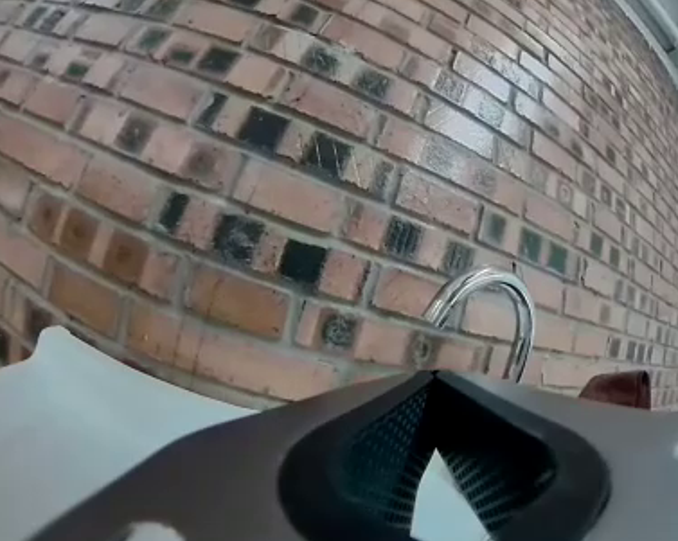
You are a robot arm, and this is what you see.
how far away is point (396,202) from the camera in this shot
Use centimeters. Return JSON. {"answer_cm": 31.3}
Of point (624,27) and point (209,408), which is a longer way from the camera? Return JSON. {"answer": "point (624,27)"}
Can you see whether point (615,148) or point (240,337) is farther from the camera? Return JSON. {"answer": "point (615,148)"}
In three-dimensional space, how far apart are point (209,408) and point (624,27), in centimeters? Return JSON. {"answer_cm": 159.9}
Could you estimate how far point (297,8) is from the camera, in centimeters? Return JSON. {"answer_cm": 29.7}
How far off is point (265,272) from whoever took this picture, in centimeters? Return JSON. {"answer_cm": 29.6}
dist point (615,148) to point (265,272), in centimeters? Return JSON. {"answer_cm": 75.0}
